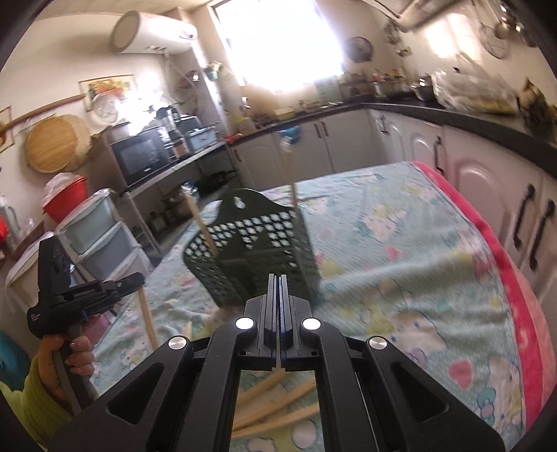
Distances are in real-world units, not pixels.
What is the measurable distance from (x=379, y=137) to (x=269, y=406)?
1628 millimetres

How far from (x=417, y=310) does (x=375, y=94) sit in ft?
6.742

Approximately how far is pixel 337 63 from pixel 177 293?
2.374 meters

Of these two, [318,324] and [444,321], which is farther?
[444,321]

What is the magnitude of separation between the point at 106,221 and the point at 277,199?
815mm

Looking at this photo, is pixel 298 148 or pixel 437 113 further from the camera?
pixel 298 148

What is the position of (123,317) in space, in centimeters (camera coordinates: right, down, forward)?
(-37.2, 21.6, 38.9)

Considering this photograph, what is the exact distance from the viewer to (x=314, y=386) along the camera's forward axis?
0.178 m

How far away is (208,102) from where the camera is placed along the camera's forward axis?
184.4 centimetres

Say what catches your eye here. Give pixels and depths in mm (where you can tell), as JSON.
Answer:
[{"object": "dark green perforated basket", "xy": [258, 250], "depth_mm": 247}, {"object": "thin strip", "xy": [279, 360]}, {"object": "microwave", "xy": [143, 156], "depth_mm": 981}]

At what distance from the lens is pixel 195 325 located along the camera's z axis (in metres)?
0.317

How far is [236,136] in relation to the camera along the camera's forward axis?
1758mm

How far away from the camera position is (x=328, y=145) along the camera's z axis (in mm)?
1644

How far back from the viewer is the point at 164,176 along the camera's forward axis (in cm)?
110.0

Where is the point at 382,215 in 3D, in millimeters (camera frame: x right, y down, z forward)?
(213, -27, 395)

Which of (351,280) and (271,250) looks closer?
(271,250)

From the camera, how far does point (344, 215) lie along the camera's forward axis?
0.444 m

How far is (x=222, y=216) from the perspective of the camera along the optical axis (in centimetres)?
32.4
